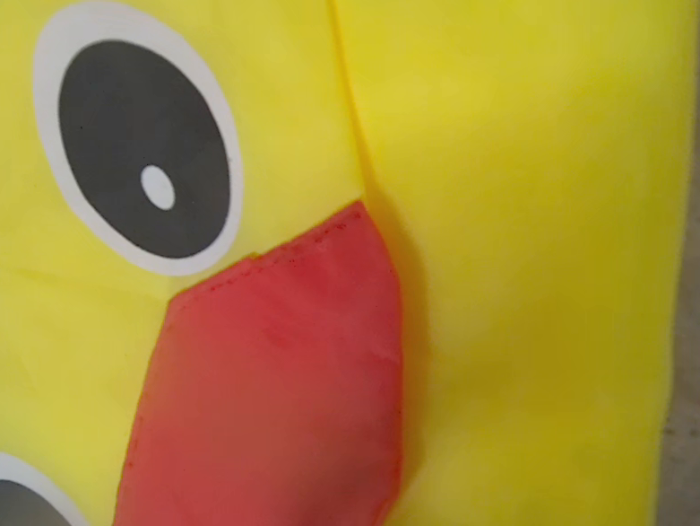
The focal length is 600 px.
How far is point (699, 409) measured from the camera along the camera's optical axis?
8.0cm

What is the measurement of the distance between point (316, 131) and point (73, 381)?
0.09m

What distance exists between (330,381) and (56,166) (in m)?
0.08

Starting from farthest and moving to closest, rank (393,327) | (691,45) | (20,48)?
(20,48), (393,327), (691,45)

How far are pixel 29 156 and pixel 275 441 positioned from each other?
0.08 metres

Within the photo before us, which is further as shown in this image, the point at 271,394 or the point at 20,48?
the point at 20,48

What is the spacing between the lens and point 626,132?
74 millimetres

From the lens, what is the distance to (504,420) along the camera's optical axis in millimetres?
87

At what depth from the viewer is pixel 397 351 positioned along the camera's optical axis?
3.73 inches

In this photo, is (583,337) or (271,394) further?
(271,394)

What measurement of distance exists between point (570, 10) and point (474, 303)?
39 millimetres

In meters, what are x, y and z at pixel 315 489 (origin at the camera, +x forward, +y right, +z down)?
(0.104, -0.005, 0.036)

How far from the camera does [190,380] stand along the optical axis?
12.0 centimetres

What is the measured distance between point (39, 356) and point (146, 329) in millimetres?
38

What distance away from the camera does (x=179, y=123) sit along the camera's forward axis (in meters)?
0.11

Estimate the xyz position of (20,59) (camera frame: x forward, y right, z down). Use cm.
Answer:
(13.5, -6.8, -3.9)

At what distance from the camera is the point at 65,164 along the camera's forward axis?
0.13 meters

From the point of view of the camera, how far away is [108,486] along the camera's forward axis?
5.54 inches

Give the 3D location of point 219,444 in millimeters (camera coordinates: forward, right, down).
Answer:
(116, -24, 32)

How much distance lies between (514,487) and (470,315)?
0.97 inches

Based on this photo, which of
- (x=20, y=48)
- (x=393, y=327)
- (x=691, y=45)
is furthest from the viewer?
(x=20, y=48)

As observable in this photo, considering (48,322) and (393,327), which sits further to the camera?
(48,322)

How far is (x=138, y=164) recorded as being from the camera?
0.401 ft
